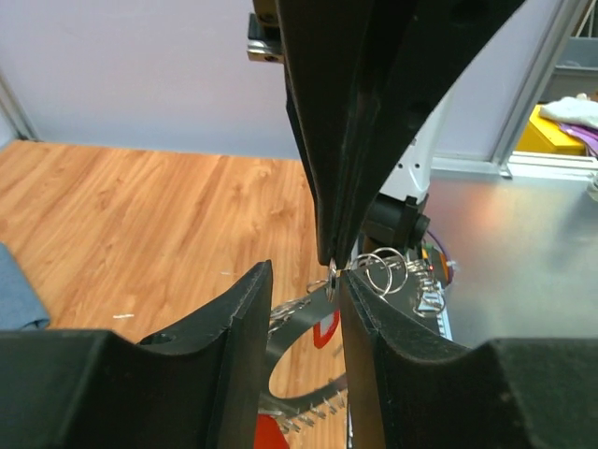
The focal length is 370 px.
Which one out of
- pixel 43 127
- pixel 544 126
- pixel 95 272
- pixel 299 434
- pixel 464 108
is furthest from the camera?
pixel 544 126

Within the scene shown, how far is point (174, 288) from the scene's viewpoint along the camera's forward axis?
507mm

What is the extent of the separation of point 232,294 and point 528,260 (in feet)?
1.918

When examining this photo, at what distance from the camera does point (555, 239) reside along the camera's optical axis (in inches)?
23.27

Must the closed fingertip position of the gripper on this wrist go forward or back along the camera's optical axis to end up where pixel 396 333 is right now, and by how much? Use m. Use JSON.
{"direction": "back", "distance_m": 0.070}

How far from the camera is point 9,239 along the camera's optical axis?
56.2 cm

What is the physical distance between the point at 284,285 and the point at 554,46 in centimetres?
57.5

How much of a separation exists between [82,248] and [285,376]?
1.220ft

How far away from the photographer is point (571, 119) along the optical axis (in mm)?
1046

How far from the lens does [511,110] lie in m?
0.666

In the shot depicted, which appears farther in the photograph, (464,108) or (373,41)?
(464,108)

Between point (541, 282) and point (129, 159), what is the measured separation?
0.752 metres

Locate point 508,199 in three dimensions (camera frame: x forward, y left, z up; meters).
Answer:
(0.661, -0.372, 0.051)

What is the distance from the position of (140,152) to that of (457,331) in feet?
2.163

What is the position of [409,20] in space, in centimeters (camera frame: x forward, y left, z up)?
(7.9, -2.3, 4.5)

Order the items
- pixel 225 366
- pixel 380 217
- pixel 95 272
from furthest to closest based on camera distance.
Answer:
pixel 95 272 > pixel 380 217 > pixel 225 366

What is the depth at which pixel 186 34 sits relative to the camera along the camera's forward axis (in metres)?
0.638

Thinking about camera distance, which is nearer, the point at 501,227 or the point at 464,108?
the point at 501,227

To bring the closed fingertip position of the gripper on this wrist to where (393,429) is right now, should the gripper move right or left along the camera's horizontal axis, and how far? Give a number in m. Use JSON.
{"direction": "right", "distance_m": 0.016}

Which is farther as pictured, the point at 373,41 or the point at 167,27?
the point at 167,27

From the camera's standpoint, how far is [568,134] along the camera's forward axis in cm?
102.6

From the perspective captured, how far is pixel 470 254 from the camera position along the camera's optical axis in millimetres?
565

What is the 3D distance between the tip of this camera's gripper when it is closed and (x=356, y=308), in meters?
0.054

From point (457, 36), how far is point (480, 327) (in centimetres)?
47.2

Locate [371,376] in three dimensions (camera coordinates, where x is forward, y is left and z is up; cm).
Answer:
(7.1, -1.3, -2.9)

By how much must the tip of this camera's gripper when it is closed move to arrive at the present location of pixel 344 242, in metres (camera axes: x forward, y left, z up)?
(-0.003, -0.016, 0.013)

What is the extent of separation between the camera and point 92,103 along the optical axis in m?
0.747
